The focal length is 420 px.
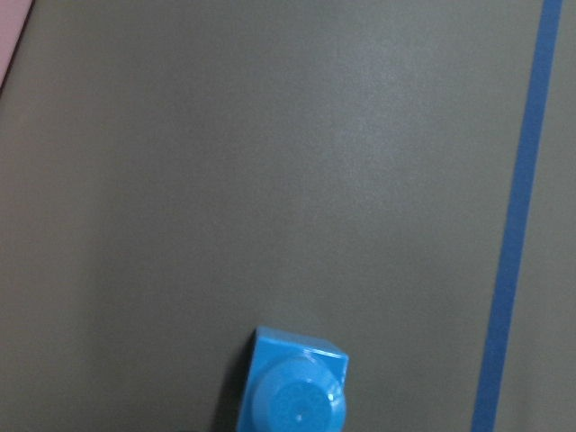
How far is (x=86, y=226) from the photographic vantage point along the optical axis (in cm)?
17.5

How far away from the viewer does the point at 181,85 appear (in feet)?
0.623

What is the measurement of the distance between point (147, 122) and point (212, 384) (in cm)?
11.6

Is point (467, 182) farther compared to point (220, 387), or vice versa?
point (467, 182)

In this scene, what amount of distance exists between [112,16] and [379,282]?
0.565ft

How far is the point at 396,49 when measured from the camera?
0.203 meters

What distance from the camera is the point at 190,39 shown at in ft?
0.637

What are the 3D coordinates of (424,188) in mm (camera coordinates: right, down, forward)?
(62, -12, 192)

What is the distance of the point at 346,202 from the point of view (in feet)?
0.614

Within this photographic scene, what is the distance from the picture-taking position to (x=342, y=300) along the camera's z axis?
0.179 metres

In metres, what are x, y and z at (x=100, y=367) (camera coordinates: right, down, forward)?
(-0.075, 0.061, 0.166)

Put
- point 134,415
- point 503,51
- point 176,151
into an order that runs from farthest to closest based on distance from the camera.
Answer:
point 503,51 → point 176,151 → point 134,415

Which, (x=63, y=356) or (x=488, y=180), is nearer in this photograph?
(x=63, y=356)

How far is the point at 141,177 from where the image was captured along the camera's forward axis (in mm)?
181

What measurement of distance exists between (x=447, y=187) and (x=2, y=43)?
0.661 ft

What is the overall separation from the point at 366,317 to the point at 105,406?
0.111m

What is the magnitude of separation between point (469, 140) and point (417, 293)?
77mm

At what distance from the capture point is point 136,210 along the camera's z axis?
17.8 centimetres

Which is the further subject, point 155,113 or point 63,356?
point 155,113

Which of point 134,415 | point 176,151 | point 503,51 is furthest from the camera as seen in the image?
point 503,51

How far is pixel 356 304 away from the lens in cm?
17.9

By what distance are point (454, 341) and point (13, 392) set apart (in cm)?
18.1

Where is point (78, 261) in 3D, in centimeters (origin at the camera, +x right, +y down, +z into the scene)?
(-8.7, 1.9, 17.2)
